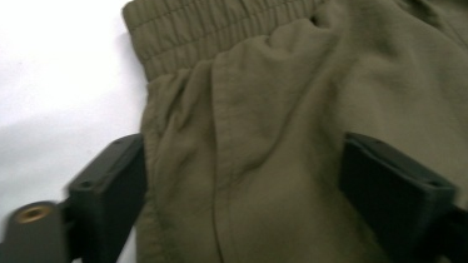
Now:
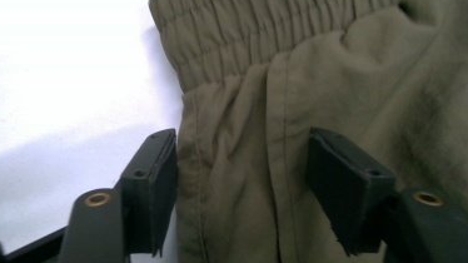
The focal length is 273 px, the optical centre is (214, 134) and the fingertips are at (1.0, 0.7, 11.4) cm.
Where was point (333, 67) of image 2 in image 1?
[260, 61]
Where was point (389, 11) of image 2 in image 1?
[303, 22]
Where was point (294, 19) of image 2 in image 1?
[232, 26]
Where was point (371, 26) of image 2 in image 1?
[289, 32]
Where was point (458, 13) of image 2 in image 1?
[351, 23]
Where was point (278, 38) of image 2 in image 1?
[220, 40]
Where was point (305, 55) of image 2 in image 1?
[240, 53]
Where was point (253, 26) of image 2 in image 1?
[201, 31]
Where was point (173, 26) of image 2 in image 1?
[139, 31]
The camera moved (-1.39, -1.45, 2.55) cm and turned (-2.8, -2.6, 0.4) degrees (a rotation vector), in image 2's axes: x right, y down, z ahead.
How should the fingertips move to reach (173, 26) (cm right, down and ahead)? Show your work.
Match in image 1: (139, 31)
Lens distortion: small
Without the rotation = (139, 31) rotated by (2.8, 2.6, -0.4) degrees = (150, 17)
Shift in x = 150 - 173 = -23 px
Pixels from centre = 150 - 214 = -64 px
Depth = (focal length * move right - pixels from centre * move ahead) / shift = (273 * (-1.39) - (-64) * 2.55) / (-23) = (-379.47 - (-163.2)) / (-23) = -216.27 / (-23) = 9.4 cm
Right of the camera = (x - centre x) * depth / focal length = (173 - 214) * 9.4 / 273 = -1.4 cm
Down from the camera = (y - centre y) * depth / focal length = (26 - 134) * 9.4 / 273 = -3.7 cm
Offset = (right, down, depth) - fingertips = (-1.4, -3.7, 9.4) - (1.0, 0.7, 11.4) = (-2.4, -4.4, -2.0) cm
Between the fingers? no
